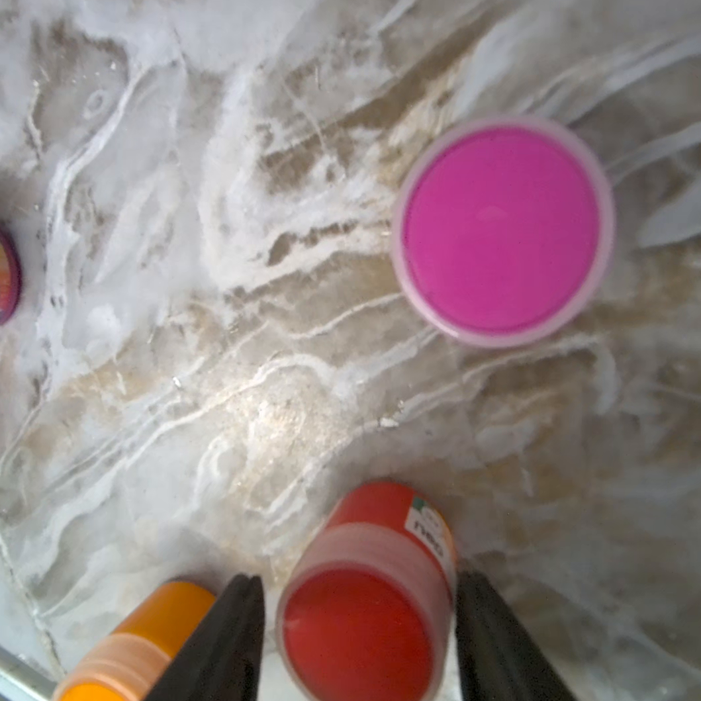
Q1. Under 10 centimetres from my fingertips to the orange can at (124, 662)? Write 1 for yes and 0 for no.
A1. 1

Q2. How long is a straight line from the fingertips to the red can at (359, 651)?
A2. Around 0.5 inches, I'd say.

